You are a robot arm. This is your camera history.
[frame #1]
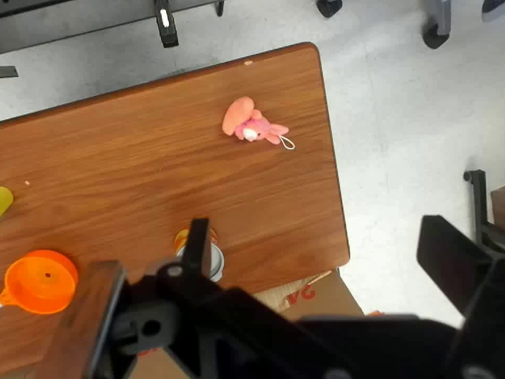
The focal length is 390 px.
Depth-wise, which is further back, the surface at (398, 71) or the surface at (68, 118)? The surface at (398, 71).
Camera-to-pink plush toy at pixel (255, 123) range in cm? Roughly 49.3 cm.
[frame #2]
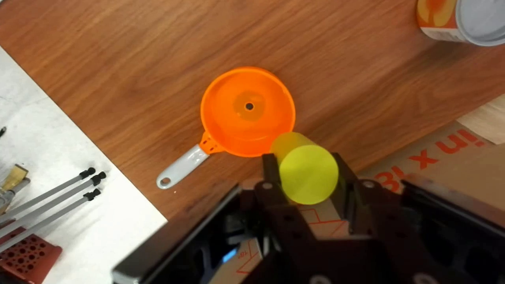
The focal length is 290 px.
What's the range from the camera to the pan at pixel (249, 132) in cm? Roughly 29.8 cm.
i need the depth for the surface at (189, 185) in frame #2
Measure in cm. Roughly 33.0 cm.
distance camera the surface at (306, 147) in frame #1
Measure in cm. Roughly 53.4 cm.
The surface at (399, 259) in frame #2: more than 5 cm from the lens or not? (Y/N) Y.
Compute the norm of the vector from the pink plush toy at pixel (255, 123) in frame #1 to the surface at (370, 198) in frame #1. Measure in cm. Roughly 100.4 cm.
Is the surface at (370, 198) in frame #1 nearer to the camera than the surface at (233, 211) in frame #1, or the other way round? The surface at (233, 211) in frame #1.
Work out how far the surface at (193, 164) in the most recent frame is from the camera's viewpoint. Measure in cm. Roughly 28.4 cm.
